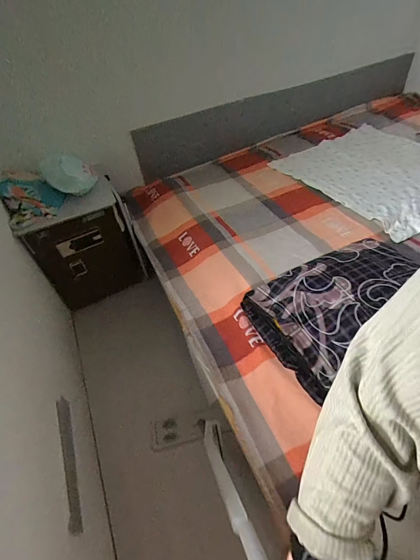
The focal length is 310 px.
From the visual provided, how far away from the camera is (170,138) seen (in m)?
1.72

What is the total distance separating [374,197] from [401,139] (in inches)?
23.75

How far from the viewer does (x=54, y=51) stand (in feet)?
3.70

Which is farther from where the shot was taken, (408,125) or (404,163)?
(408,125)

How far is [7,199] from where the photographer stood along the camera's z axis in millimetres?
1390

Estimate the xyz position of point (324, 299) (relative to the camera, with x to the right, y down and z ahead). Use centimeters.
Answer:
(33.4, 5.6, 91.3)

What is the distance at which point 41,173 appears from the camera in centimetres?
139.6

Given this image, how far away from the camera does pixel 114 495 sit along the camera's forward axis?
111.2 centimetres

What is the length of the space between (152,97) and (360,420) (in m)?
1.46

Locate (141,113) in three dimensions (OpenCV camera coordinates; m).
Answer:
(-0.328, -0.795, 1.488)

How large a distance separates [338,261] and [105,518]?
1.14m

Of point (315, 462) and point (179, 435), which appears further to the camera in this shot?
point (179, 435)

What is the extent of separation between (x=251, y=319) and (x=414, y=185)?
44.27 inches

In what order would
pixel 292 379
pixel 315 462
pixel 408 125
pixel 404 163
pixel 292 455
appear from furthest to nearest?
pixel 408 125, pixel 404 163, pixel 292 379, pixel 292 455, pixel 315 462

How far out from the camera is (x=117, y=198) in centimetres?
155.4

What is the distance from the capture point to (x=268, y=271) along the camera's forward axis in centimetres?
128.7

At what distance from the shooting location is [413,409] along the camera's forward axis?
268mm

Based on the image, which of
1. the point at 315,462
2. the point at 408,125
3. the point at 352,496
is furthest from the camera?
the point at 408,125

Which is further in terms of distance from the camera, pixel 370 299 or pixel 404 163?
pixel 404 163

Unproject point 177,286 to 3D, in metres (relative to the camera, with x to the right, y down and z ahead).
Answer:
(-0.141, 0.029, 1.366)

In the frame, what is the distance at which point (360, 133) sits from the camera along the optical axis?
1.97 metres

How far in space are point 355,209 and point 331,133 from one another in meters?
0.94
